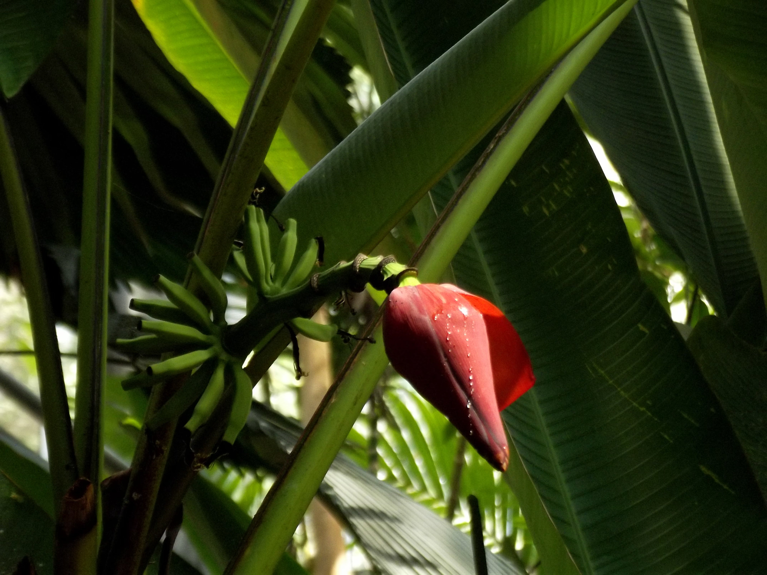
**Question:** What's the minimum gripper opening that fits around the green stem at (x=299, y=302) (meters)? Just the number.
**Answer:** 0.027

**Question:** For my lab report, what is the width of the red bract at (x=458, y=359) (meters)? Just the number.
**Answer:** 0.090

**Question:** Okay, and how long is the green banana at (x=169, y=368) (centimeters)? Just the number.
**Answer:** 9.3

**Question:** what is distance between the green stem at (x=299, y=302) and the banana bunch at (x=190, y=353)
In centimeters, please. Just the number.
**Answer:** 11.6

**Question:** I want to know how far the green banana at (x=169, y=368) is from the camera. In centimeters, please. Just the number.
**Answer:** 96.6

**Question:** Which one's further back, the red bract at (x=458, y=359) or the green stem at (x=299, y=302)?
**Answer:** green stem

